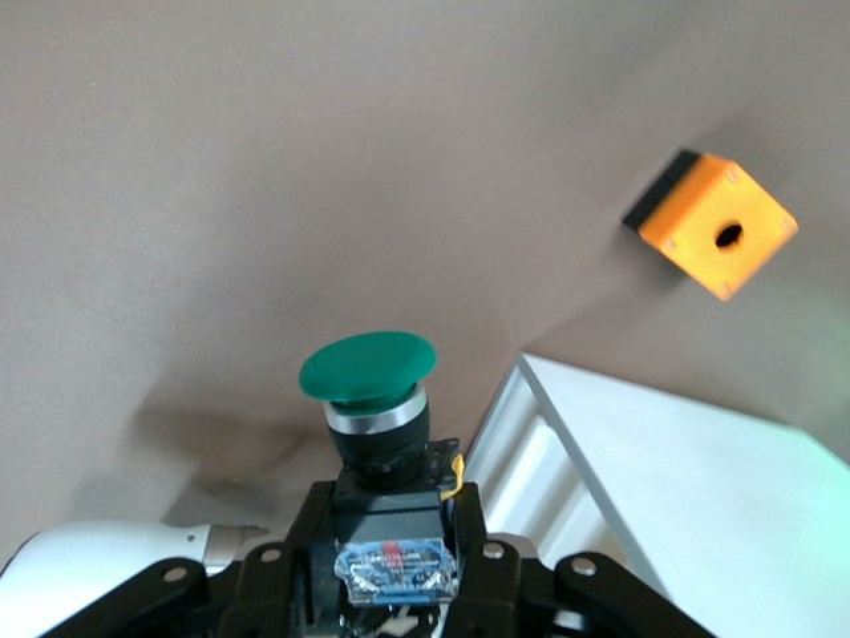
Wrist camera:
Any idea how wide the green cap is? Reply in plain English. That'd be about 38mm.
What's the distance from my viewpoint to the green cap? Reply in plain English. About 143mm.
